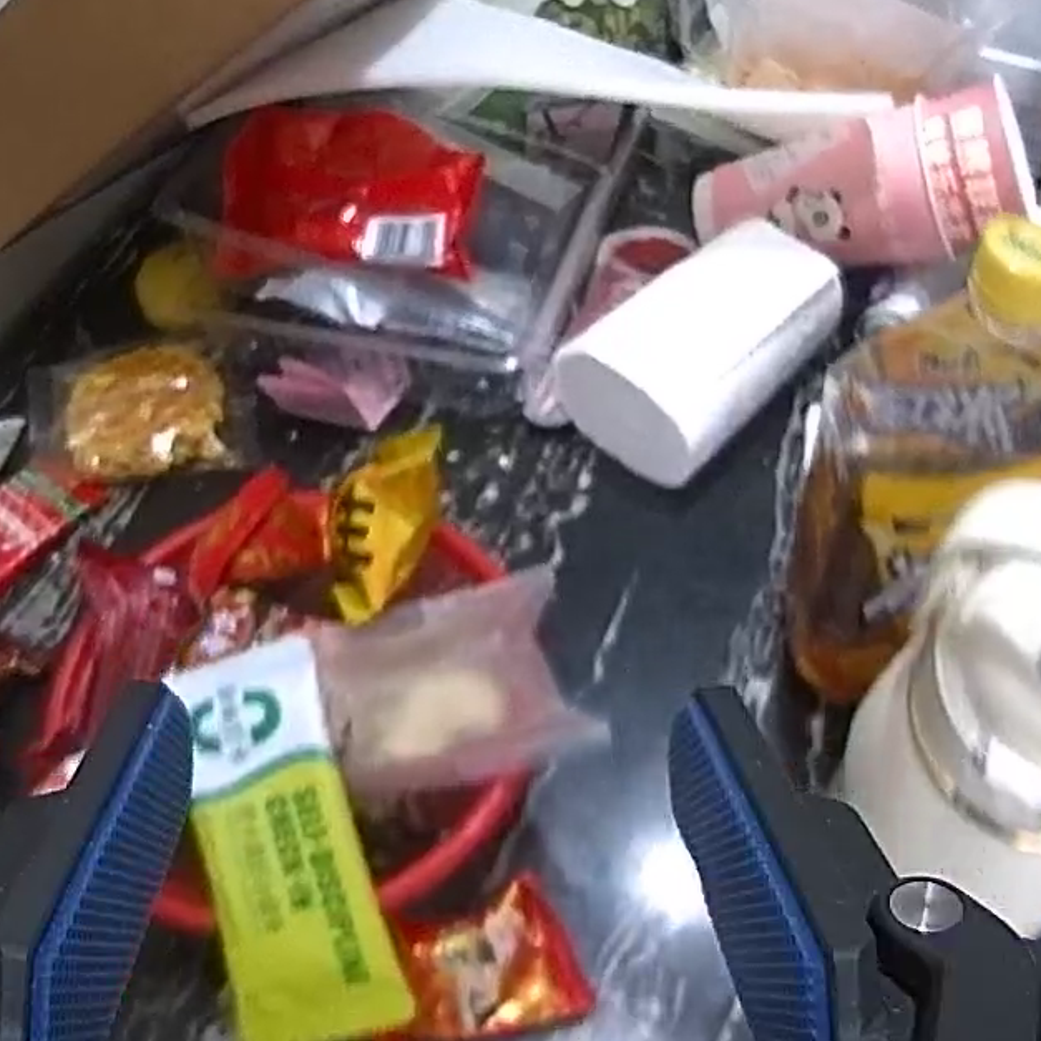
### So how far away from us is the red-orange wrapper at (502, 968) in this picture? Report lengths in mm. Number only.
304

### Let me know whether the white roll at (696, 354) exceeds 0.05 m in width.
Yes.

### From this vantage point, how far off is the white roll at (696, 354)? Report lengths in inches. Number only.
17.1

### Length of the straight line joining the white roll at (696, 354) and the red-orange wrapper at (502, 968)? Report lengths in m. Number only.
0.264

